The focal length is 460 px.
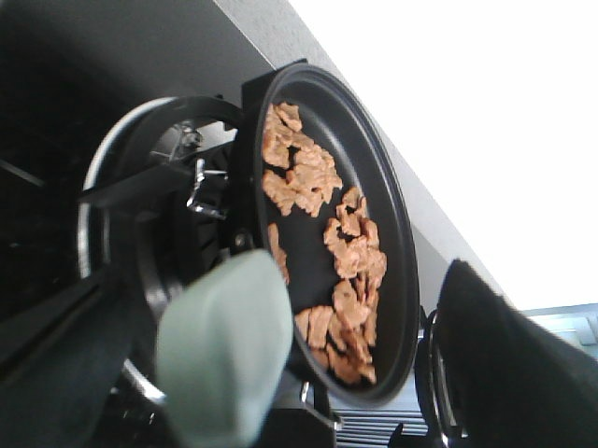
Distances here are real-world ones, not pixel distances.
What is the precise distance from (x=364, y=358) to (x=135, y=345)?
0.360 ft

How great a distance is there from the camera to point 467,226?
0.777 metres

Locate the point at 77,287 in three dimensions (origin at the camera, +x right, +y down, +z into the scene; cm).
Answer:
(-4.2, 1.6, 8.6)

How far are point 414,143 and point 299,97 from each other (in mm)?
379

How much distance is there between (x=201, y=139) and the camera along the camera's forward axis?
257mm

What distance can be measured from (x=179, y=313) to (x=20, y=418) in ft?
0.113

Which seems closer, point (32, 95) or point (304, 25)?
point (32, 95)

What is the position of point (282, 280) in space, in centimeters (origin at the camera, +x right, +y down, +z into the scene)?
(-0.5, 2.4, 14.4)

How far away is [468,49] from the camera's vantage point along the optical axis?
18.23 inches

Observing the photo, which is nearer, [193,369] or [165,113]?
[193,369]

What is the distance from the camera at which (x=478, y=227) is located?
77.7 cm

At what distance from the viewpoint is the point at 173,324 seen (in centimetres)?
9.5

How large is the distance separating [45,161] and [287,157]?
0.359ft

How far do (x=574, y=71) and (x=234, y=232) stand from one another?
1.500 feet

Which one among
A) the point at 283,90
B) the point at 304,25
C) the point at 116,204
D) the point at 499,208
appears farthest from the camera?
the point at 499,208

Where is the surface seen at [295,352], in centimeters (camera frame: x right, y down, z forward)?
(-0.2, 5.6, 17.2)

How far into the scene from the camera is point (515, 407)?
7.6 cm

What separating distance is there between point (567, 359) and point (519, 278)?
0.979 metres

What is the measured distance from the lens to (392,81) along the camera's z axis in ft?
1.664

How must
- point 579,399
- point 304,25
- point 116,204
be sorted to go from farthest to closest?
1. point 304,25
2. point 116,204
3. point 579,399

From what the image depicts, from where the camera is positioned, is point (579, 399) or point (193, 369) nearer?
point (579, 399)

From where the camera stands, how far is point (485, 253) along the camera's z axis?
863 mm

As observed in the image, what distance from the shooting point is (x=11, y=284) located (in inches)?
6.77
